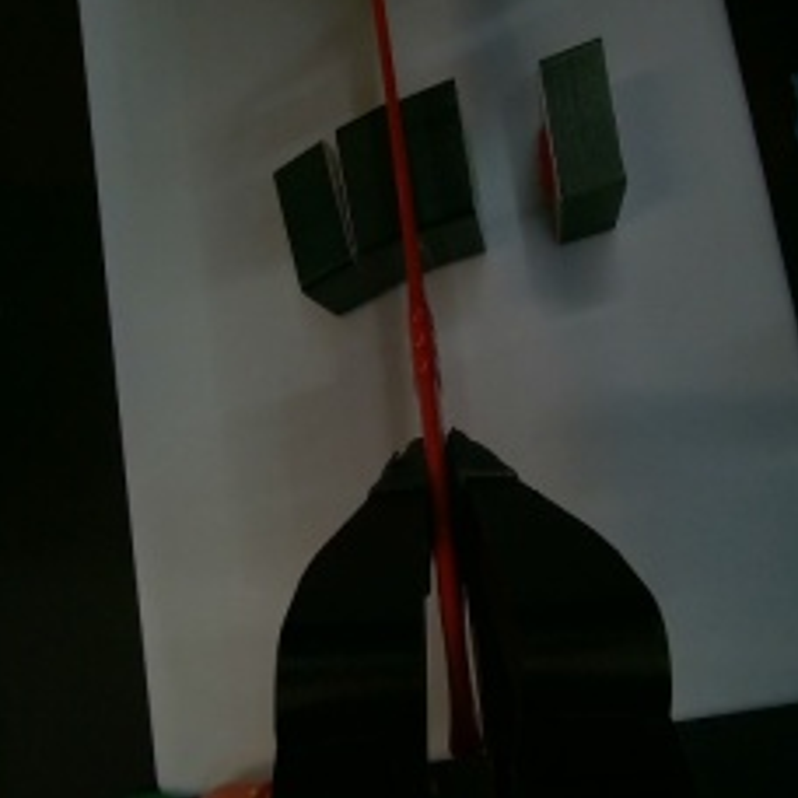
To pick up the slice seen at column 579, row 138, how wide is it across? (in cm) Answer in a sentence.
The real-world width of the slice seen at column 579, row 138 is close to 2.0 centimeters.
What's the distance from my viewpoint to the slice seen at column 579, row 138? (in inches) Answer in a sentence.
The slice seen at column 579, row 138 lies at roughly 6.7 inches from the camera.
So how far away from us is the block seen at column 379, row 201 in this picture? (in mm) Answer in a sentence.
The block seen at column 379, row 201 has a depth from the camera of 180 millimeters.
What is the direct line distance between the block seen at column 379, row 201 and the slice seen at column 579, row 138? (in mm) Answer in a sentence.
Taking depth into account, the block seen at column 379, row 201 and the slice seen at column 579, row 138 are 65 millimeters apart.
